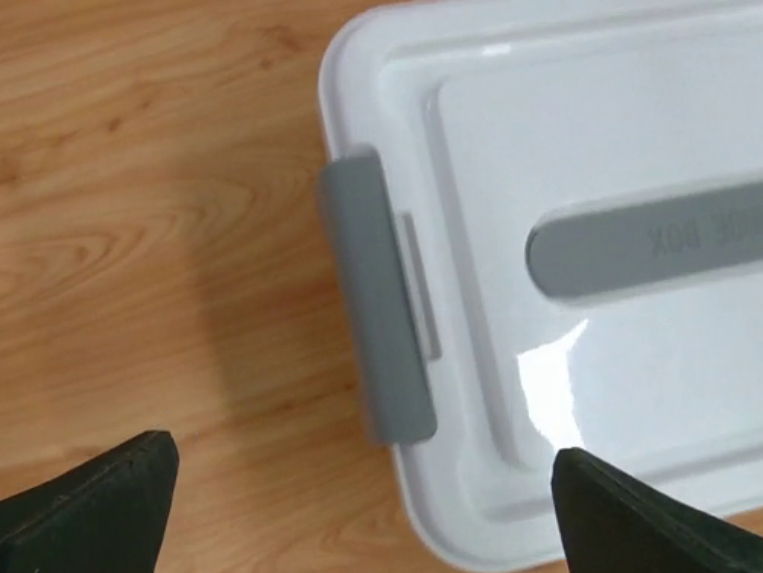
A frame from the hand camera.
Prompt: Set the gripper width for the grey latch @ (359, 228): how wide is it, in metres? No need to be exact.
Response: About 0.02m across.

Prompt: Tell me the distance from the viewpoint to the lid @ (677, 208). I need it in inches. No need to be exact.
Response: 10in or so.

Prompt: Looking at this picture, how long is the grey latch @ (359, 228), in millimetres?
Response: I'd put the grey latch @ (359, 228) at 103mm.

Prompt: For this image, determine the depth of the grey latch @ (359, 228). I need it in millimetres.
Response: I'd estimate 232mm.

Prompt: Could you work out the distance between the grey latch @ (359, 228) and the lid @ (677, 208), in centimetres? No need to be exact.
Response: My estimate is 12cm.

